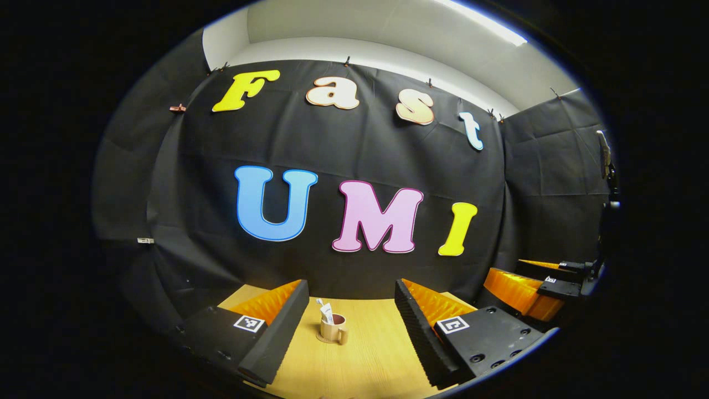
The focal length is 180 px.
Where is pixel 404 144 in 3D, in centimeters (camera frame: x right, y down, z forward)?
(22.7, -31.2, 73.7)

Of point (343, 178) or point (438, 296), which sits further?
point (343, 178)

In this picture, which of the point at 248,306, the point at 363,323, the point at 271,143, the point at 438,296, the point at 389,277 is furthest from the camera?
the point at 389,277

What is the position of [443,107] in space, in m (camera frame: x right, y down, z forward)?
(0.517, -0.638, 0.783)

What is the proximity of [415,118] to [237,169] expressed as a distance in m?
0.863

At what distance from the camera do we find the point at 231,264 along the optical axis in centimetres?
62.1

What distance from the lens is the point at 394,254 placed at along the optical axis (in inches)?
28.57

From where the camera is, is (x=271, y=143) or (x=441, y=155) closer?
(x=271, y=143)

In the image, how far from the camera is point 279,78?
64.1 cm

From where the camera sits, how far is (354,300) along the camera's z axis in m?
0.729

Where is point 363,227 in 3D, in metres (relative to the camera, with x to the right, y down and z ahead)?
(0.035, 0.100, 0.701)

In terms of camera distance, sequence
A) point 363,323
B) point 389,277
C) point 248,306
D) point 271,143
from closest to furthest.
point 248,306, point 363,323, point 271,143, point 389,277

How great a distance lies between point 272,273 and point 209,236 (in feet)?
1.133

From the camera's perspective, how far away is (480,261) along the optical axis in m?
0.795

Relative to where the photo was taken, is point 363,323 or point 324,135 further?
point 324,135

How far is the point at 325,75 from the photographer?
2.291ft

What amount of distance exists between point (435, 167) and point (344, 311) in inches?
32.58

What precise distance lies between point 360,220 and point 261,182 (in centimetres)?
43.6

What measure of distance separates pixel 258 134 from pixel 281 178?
0.846 ft

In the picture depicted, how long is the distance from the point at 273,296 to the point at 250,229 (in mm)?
626

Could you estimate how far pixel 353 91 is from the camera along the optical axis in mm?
711

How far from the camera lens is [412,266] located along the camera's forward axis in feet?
2.449

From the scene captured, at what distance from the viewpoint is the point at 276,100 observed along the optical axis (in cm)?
64.2
